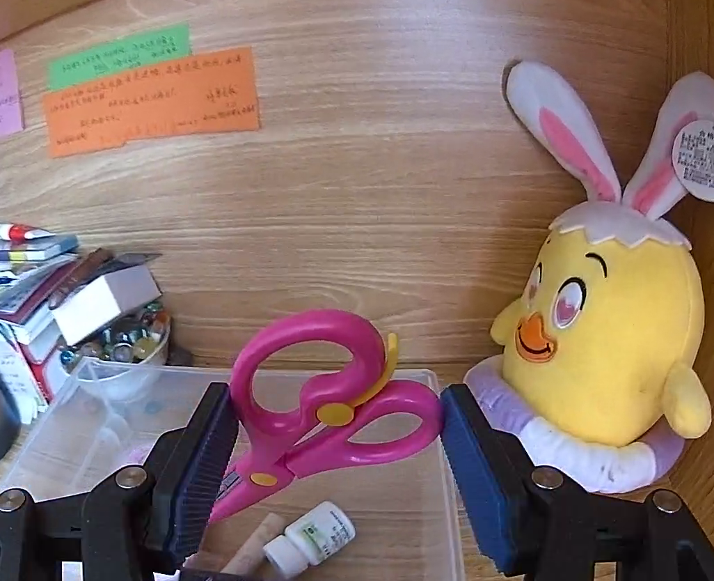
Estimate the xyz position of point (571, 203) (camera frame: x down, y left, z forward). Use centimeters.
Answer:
(-6.8, -17.1, 30.6)

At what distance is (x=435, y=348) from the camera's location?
38.2 centimetres

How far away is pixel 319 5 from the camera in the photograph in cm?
24.8

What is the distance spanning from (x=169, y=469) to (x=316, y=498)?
0.216 meters

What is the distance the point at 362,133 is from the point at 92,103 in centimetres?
22.9

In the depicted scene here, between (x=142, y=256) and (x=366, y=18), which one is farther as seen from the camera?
(x=142, y=256)

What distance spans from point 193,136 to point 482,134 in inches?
8.61

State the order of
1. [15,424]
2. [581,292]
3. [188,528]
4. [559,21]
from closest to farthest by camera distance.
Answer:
[188,528] → [581,292] → [559,21] → [15,424]

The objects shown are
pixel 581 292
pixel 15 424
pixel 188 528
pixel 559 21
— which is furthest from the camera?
pixel 15 424

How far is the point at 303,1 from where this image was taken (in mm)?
246

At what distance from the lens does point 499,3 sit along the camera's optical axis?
237 mm

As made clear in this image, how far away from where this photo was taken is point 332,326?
0.333ft

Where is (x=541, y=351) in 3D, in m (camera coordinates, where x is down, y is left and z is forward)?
(0.036, -0.110, 0.238)

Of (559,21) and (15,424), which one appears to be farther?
(15,424)

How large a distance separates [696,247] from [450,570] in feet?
0.849

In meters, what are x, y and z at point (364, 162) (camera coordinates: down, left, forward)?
(-0.094, -0.006, 0.307)

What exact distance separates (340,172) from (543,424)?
0.221m

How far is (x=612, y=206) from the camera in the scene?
233 mm

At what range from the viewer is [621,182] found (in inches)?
11.28

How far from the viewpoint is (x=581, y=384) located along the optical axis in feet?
0.686

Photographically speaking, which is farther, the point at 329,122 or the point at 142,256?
the point at 142,256

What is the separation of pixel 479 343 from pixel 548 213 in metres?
0.132

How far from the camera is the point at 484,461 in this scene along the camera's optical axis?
0.269 ft
